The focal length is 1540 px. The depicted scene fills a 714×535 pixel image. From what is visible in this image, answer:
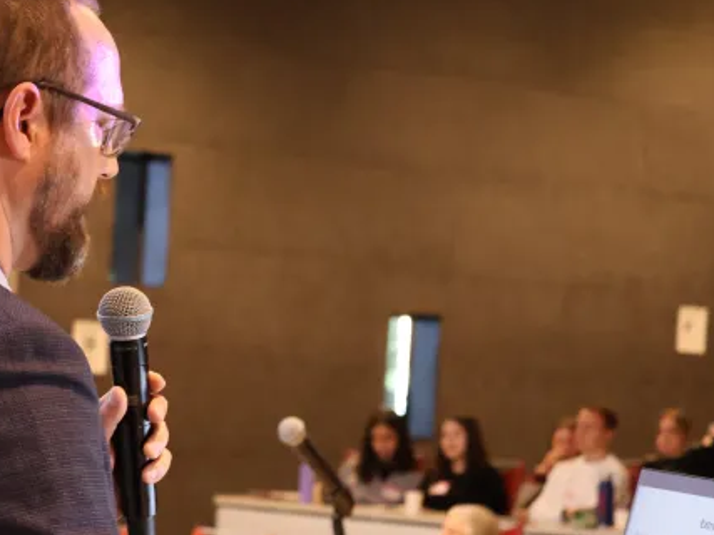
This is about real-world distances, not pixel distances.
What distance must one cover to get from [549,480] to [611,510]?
0.93 m

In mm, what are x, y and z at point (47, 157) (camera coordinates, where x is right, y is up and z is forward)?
(-246, 87, 1228)

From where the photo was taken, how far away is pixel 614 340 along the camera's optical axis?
12332mm

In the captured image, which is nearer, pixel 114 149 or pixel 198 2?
pixel 114 149

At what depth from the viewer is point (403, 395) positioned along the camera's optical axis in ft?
38.9

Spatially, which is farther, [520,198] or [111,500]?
[520,198]

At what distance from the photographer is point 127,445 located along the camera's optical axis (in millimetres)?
1488

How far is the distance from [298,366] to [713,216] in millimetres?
3772

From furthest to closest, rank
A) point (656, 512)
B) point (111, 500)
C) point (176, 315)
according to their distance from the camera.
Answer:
point (176, 315)
point (656, 512)
point (111, 500)

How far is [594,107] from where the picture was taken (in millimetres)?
12411

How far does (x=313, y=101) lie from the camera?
11697 mm

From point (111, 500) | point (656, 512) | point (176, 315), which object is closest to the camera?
point (111, 500)

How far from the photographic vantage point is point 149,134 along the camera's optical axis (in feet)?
36.5

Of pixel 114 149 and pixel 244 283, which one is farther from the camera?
pixel 244 283

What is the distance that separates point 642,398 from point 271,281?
10.6 feet

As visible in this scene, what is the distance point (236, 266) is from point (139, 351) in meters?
9.84

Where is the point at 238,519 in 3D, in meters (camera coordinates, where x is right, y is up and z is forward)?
(-0.73, -1.55, 9.45)

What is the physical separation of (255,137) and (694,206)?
374 cm

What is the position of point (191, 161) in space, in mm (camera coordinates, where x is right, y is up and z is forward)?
(-1211, 777, 11291)

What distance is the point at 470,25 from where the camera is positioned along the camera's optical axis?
1210cm

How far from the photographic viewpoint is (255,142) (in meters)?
11.5

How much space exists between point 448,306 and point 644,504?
10013 mm

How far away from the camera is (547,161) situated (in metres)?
12.3
